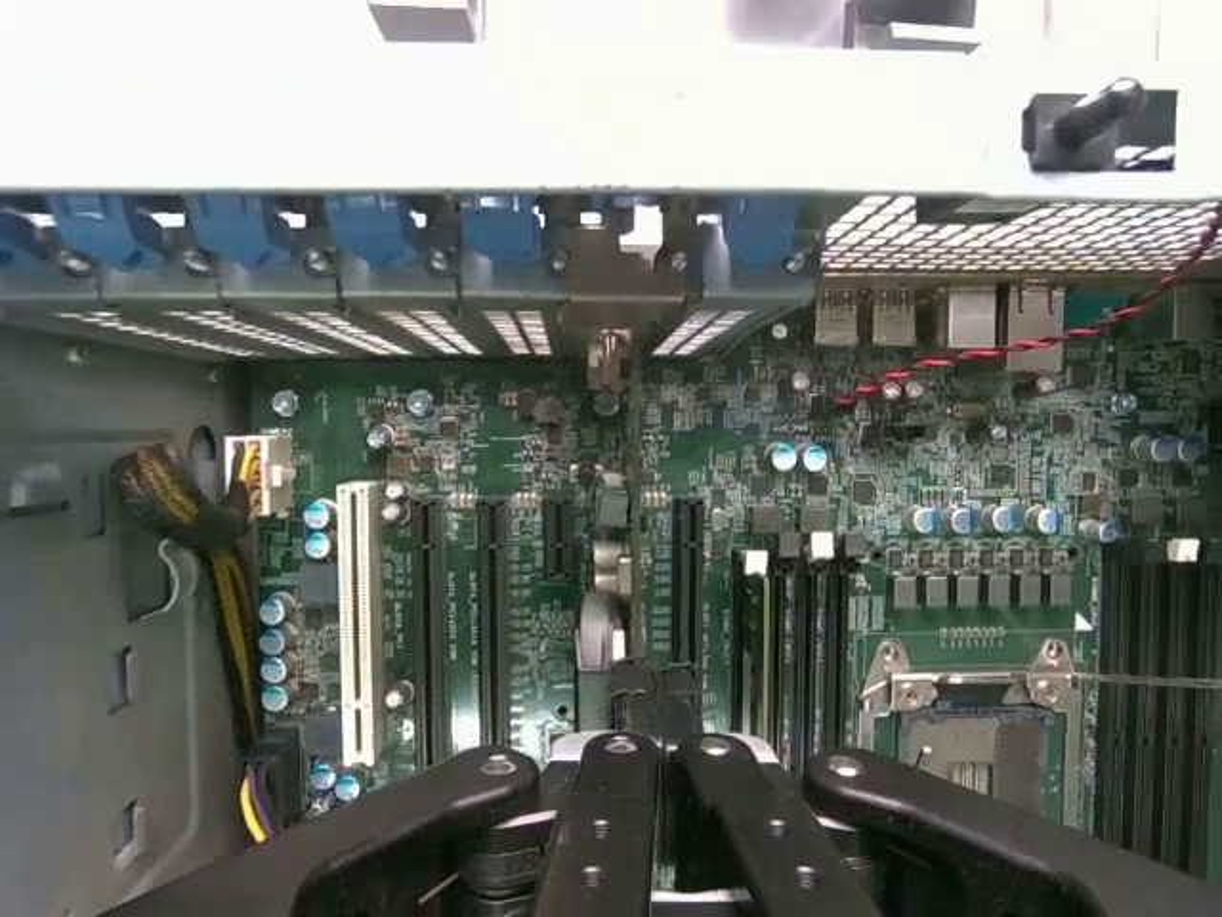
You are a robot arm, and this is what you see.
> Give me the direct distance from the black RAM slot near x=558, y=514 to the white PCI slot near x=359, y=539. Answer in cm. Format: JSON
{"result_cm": 6.0}
